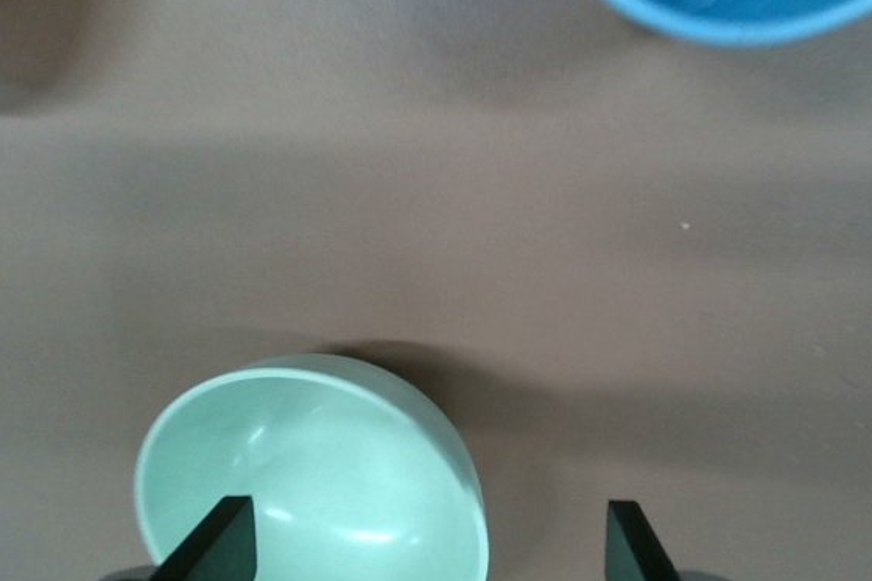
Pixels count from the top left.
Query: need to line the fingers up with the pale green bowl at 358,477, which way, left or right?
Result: left
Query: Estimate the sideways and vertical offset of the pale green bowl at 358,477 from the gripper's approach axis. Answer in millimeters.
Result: left: 41, down: 36
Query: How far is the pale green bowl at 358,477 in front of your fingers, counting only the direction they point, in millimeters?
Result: 107
